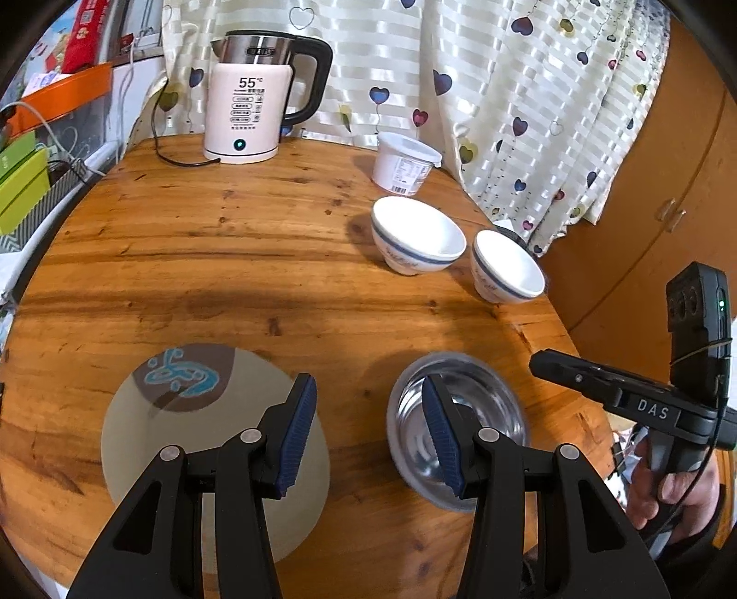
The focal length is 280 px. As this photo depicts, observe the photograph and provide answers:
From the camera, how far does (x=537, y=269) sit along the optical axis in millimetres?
336

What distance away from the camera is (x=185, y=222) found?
28.0 cm

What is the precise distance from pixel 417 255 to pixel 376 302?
0.063m

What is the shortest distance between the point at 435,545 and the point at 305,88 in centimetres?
68.2

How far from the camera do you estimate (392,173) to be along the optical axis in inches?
17.18

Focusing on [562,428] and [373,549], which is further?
[562,428]

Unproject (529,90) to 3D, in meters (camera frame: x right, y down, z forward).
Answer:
(0.483, -0.647, 0.545)

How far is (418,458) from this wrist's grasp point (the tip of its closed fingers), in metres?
0.107

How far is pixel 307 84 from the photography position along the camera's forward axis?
410 millimetres

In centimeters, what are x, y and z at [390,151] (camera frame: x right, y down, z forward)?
(3.9, -25.5, 41.0)

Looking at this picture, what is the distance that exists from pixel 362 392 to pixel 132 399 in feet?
0.577

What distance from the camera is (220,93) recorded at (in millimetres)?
299

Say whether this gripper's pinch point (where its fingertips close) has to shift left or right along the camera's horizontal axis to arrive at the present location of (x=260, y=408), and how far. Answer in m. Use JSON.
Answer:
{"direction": "left", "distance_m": 0.068}

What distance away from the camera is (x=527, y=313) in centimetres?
36.8

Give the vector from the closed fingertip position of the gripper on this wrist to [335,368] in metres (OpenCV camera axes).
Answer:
(-0.026, 0.015, 0.099)

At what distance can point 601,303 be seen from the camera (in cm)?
76.3

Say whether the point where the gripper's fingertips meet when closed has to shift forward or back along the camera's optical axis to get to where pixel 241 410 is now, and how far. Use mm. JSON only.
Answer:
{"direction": "forward", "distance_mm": 30}

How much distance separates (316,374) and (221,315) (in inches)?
3.90

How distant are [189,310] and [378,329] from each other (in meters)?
0.178

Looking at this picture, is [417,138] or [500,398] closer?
[500,398]

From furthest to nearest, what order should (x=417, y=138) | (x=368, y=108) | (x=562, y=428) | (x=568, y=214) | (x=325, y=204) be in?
(x=568, y=214) → (x=417, y=138) → (x=368, y=108) → (x=325, y=204) → (x=562, y=428)

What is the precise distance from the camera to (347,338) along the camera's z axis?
9.91 inches

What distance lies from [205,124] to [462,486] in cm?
55.9

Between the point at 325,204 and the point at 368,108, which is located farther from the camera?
the point at 368,108

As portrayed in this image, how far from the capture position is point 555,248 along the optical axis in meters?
0.929

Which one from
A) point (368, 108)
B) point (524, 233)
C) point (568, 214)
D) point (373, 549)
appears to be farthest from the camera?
point (524, 233)

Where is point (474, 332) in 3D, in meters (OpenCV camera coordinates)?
(0.124, 0.028, 0.307)
